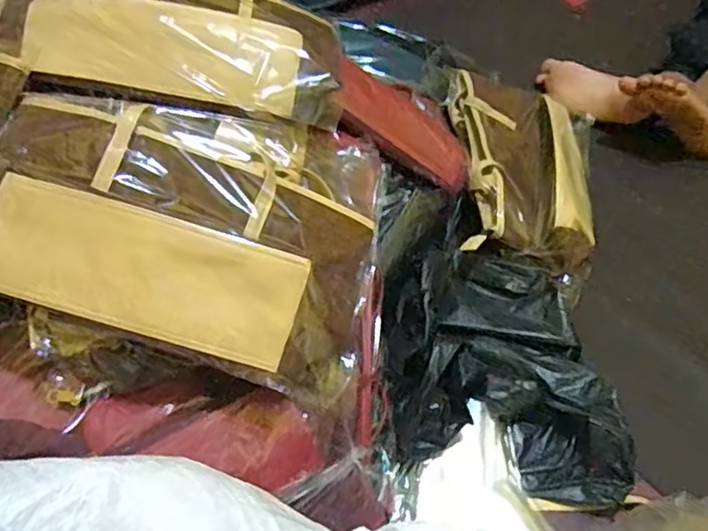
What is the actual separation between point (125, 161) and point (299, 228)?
17.9 cm

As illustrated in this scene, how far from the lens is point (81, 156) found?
23.66 inches

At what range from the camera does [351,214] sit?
26.28 inches

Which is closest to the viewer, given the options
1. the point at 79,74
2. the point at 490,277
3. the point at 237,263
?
the point at 237,263

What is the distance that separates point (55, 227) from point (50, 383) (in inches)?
6.31

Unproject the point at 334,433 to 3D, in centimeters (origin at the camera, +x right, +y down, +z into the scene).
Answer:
(-1.9, 17.0, 64.5)

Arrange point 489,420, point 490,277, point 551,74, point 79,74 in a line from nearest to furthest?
point 79,74 < point 489,420 < point 490,277 < point 551,74

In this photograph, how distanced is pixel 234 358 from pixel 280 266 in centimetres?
9.3

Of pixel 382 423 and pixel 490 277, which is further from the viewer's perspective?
pixel 490 277

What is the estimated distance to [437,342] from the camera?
0.72 m

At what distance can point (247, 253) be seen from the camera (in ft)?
1.91

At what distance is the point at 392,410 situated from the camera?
0.71 meters

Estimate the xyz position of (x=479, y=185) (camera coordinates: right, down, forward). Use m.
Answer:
(0.178, -0.114, 0.910)

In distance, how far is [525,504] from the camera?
0.70m

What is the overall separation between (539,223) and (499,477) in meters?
0.37

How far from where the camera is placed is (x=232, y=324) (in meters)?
0.58

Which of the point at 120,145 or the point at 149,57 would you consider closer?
the point at 120,145

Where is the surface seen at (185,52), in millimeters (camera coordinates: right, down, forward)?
(-189, -239, 716)

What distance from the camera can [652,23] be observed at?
172.7 cm

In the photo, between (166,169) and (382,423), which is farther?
(382,423)

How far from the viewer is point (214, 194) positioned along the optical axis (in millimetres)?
618

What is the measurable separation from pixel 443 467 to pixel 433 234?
33.7 cm

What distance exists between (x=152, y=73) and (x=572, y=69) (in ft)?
2.65
